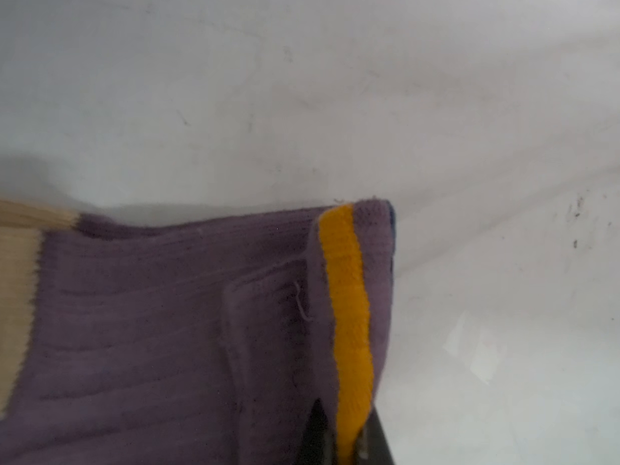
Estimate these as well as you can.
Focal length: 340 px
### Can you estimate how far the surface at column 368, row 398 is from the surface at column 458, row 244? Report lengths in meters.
About 0.076 m.

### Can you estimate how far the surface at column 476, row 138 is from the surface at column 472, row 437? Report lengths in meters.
About 0.120 m.

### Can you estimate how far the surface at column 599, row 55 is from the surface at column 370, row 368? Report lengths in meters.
About 0.174 m.

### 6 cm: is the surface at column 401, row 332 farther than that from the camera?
Yes.

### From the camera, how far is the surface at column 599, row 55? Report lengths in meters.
About 0.144 m.

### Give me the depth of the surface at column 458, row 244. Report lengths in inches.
About 5.1 in.

